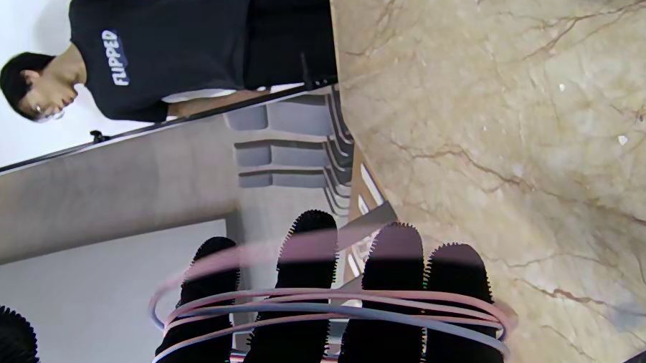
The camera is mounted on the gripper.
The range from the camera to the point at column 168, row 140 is 0.94 m.
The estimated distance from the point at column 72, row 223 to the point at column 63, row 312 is 0.24 m.
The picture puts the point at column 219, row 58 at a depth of 1.00 m.
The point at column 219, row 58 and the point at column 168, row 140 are 0.25 m apart.
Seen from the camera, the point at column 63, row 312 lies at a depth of 0.62 m.
